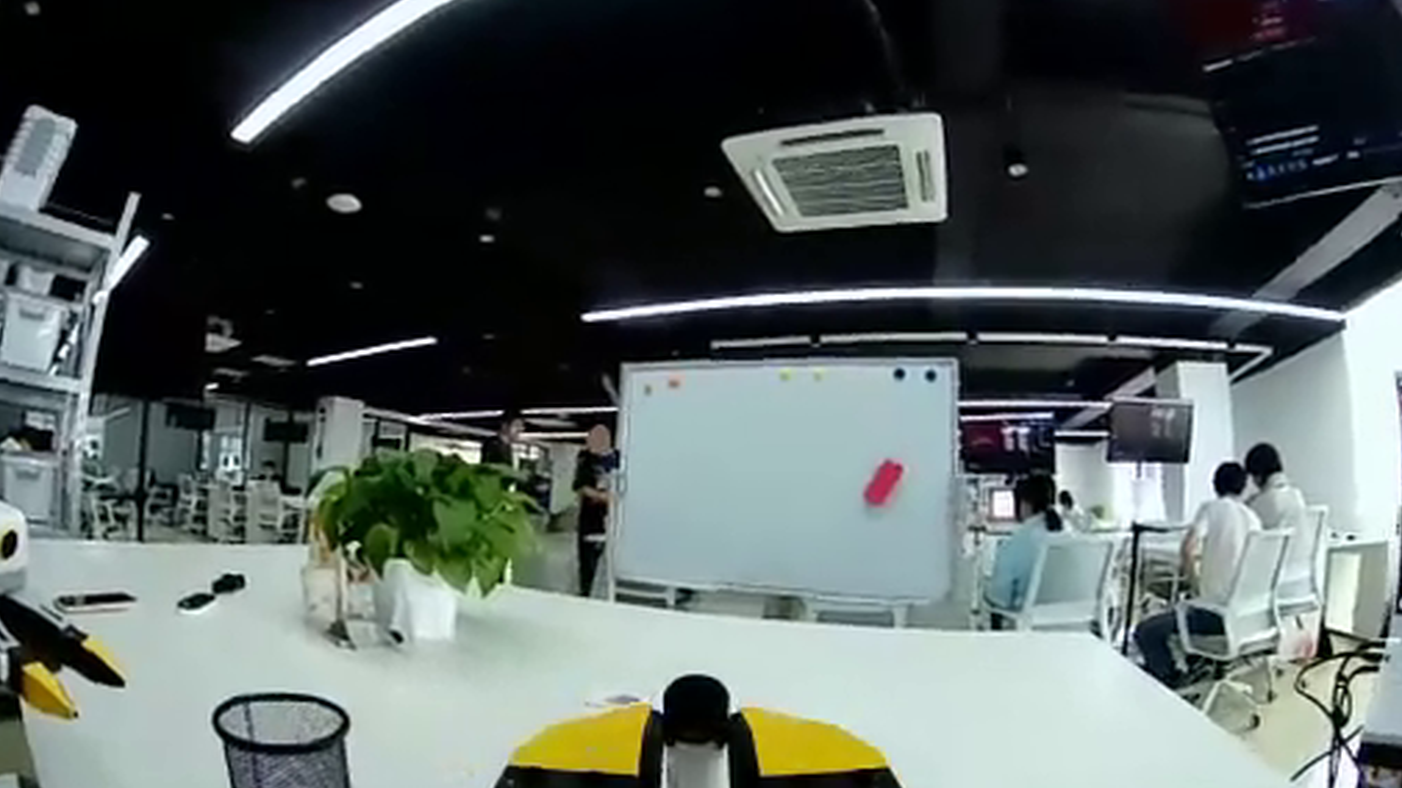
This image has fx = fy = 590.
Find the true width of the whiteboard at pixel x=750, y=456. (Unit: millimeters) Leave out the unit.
582
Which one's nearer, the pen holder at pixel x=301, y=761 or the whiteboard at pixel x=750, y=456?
pen holder
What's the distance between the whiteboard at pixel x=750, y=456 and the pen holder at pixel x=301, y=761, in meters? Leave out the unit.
1.336
